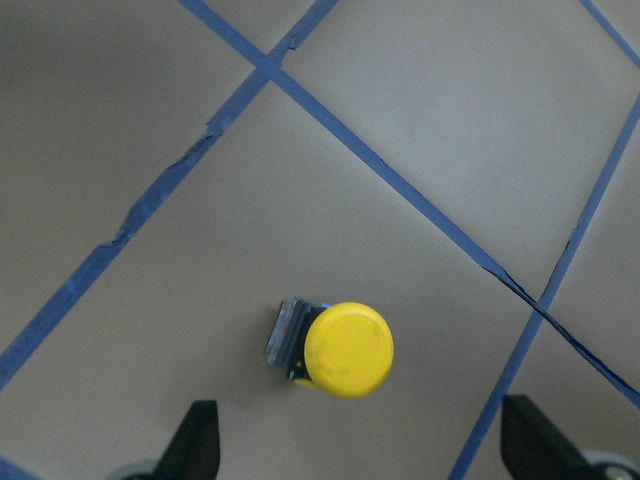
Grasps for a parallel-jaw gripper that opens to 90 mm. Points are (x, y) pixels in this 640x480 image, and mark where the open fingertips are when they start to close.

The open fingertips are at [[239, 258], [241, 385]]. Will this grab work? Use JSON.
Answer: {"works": false, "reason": "misses"}

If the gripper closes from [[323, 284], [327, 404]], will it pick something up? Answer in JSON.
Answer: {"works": true}

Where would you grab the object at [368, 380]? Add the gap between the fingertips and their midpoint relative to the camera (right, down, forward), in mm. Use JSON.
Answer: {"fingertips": [[308, 411], [344, 280]], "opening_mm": 60, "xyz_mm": [2, 47, 209]}

